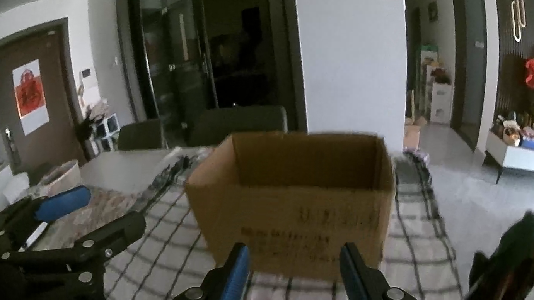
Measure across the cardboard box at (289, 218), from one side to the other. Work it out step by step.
Real size ≈ 20.3 cm
Edges: (288, 276), (291, 133)
Size in pixels = sqrt((291 - 288)^2 + (276 - 133)^2) = 143 px
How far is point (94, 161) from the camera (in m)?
0.89
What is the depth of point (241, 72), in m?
1.52
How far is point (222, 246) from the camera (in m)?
0.30
